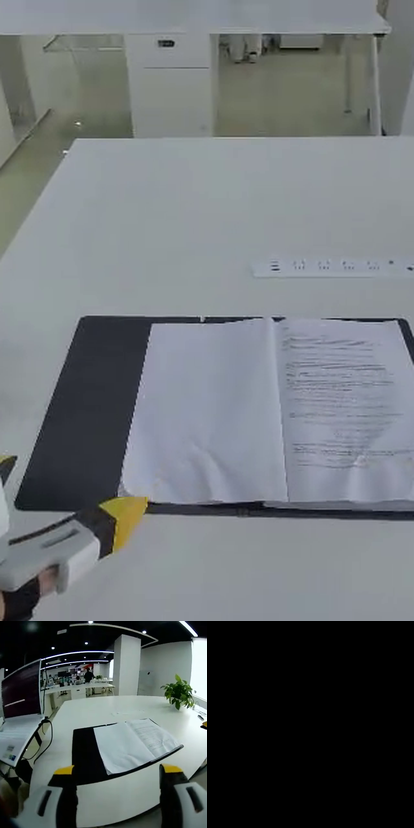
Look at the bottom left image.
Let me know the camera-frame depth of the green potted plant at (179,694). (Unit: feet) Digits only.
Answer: 2.1
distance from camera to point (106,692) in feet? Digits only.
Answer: 15.7
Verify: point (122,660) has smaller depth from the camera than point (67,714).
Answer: No
